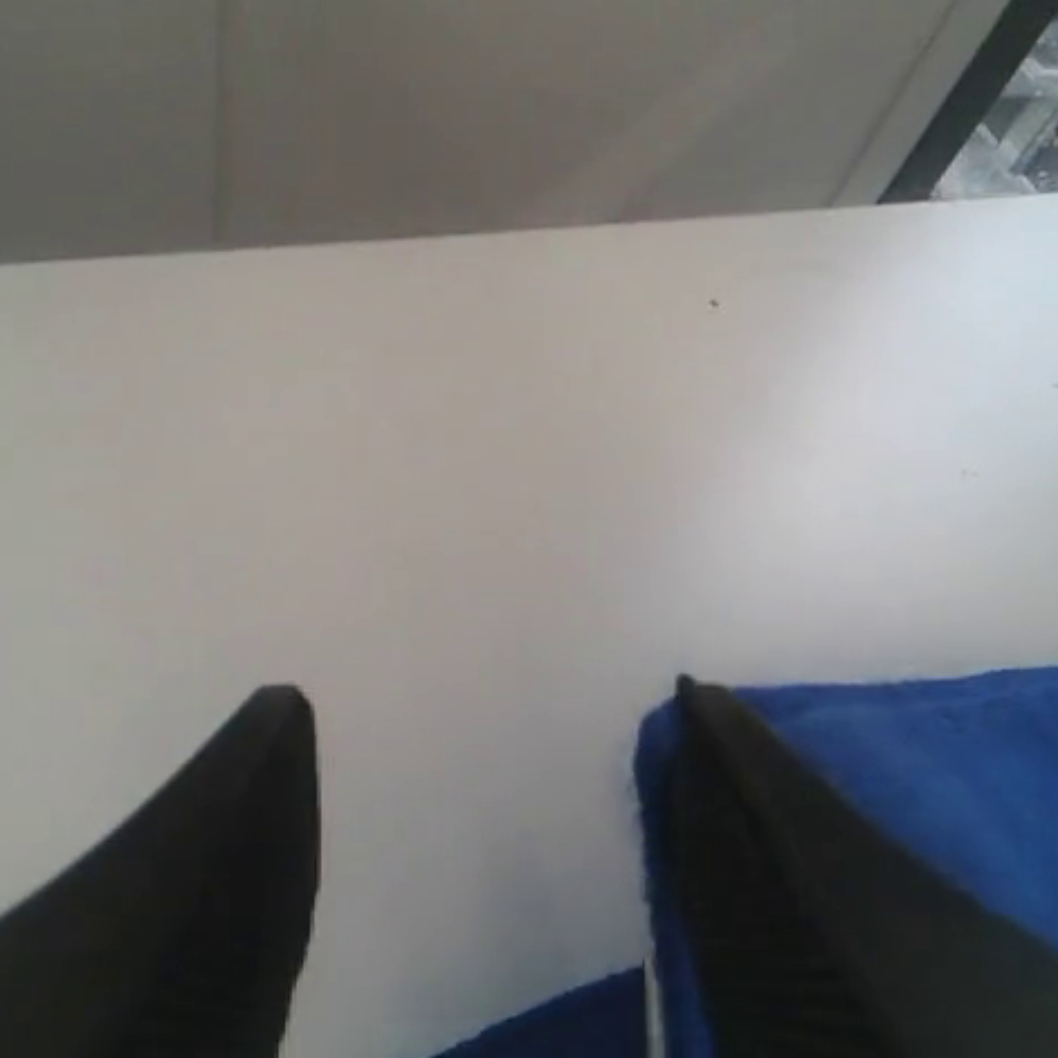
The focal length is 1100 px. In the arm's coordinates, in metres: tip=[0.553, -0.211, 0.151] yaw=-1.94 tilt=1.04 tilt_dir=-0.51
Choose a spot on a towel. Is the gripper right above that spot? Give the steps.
Towel: pixel (976, 791)
Where the gripper would land: (326, 1032)
Offset right in the image ≈ 0.155 m
Offset up in the image ≈ 0.059 m
Image right, in the arm's axes = (cos(yaw), sin(yaw)) = (cos(-1.94), sin(-1.94)) = (-0.361, -0.933)
Image up, in the arm's axes = (-sin(yaw), cos(yaw)) = (0.933, -0.361)
Move = offset right * image right + offset up * image up = 0.155 * (-0.361, -0.933) + 0.059 * (0.933, -0.361) = (-0.001, -0.166) m
Target = tip + move = (0.553, -0.211) + (-0.001, -0.166) = (0.552, -0.377) m
Distance to move = sqrt((-0.001)^2 + (-0.166)^2) = 0.166 m
Lined up (within 0.02 m)? 0.166 >= 0.02, so no
